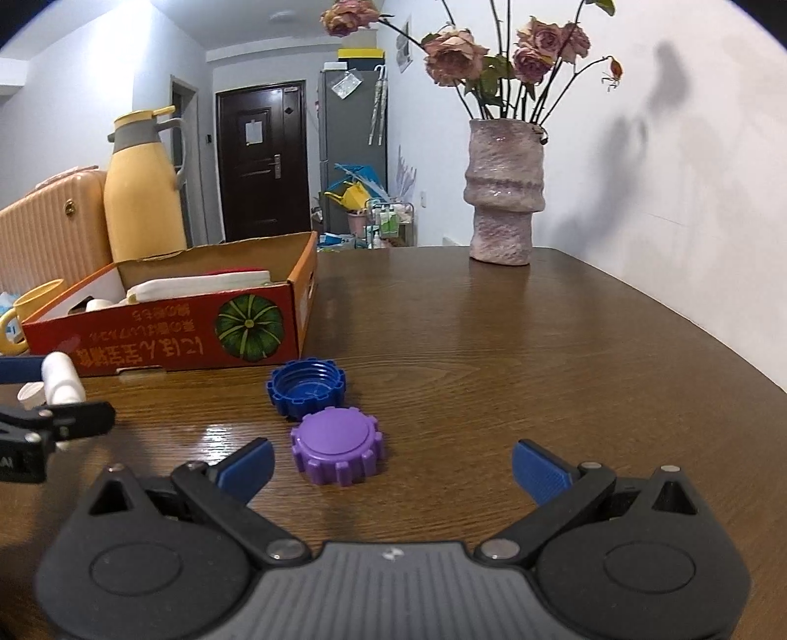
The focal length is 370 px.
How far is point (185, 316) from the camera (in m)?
0.26
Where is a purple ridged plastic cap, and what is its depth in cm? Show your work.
Pixel: (337, 445)
Edges: (295, 462), (380, 431)
Span in the image = sqrt((380 - 295)^2 + (462 - 431)^2) = 90 px
Real span ≈ 5.0 cm
Distance from the camera = focal length * real span / span in the image = 370 * 5.0 / 90 = 20.6 cm
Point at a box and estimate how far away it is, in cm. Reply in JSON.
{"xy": [214, 330], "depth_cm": 26.9}
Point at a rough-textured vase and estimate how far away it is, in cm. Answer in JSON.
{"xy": [504, 174], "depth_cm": 48.0}
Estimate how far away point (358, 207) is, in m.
2.49
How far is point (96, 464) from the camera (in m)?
0.18
